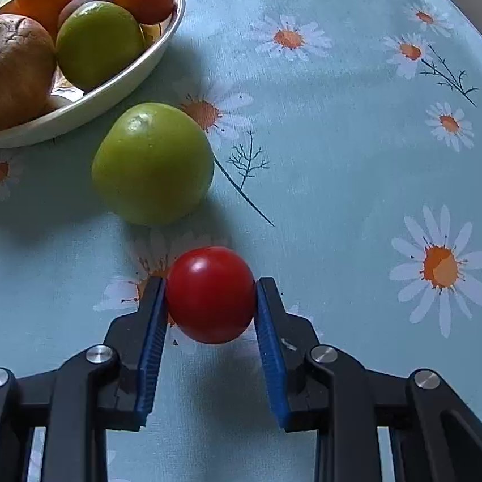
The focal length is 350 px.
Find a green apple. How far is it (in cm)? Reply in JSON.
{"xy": [151, 170], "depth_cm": 13.0}
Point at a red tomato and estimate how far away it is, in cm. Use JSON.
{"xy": [211, 295], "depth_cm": 10.5}
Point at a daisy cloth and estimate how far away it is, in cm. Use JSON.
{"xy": [434, 232], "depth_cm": 15.1}
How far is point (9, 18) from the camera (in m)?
0.155
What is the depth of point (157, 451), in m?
0.116
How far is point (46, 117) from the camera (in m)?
0.157
